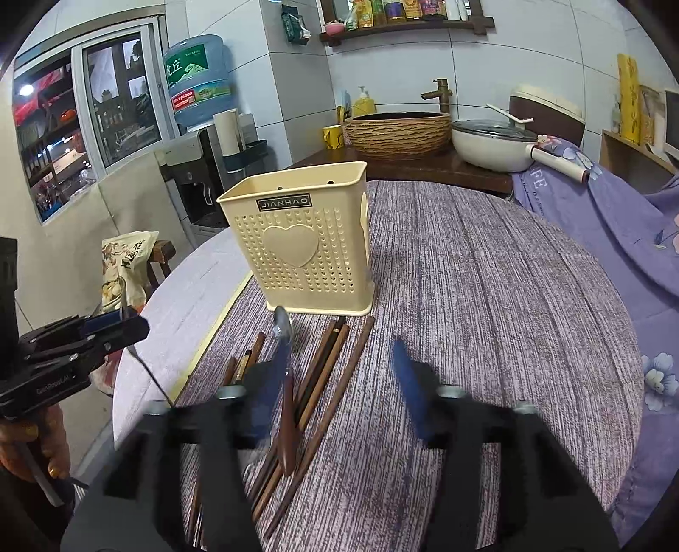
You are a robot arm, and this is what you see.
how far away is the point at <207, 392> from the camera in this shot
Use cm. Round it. It's roughly 23 cm from the lens.
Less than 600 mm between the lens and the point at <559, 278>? yes
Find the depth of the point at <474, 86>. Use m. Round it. It's roughly 0.76 m from the lens.
